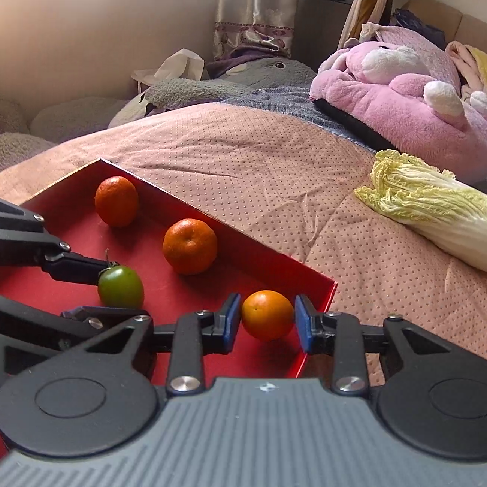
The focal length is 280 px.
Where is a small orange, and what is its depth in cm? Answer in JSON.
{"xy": [267, 314], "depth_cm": 13.3}
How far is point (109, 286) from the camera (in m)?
0.145
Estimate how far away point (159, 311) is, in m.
0.170
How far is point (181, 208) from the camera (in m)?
0.210
